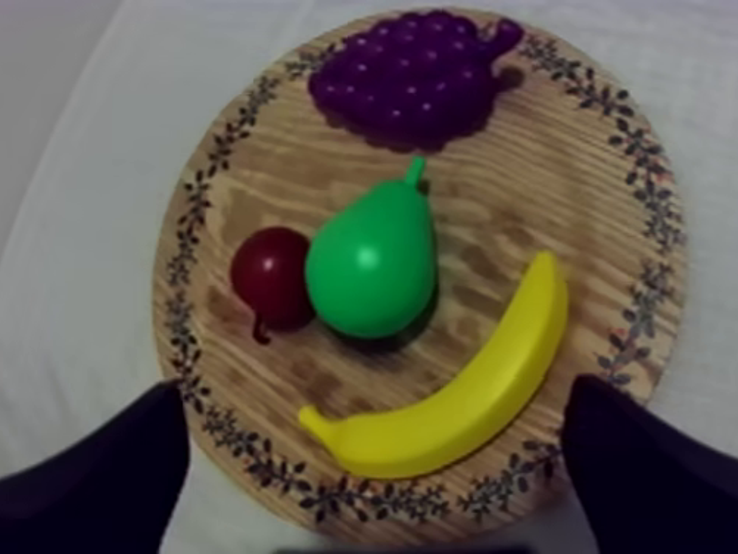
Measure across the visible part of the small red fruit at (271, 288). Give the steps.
Real size ≈ 5.7 cm
Endpoints: (266, 229), (275, 330)
Size in the image = sqrt((275 - 266)^2 + (330 - 229)^2) = 101 px
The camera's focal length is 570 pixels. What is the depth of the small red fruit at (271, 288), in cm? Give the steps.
Depth = focal length * real size / size in the image = 570 * 5.7 / 101 = 32.2 cm
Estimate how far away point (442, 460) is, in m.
0.261
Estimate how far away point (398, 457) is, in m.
0.262
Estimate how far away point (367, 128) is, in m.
0.347
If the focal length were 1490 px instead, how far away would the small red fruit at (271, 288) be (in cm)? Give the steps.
Depth = focal length * real size / size in the image = 1490 * 5.7 / 101 = 84.1 cm
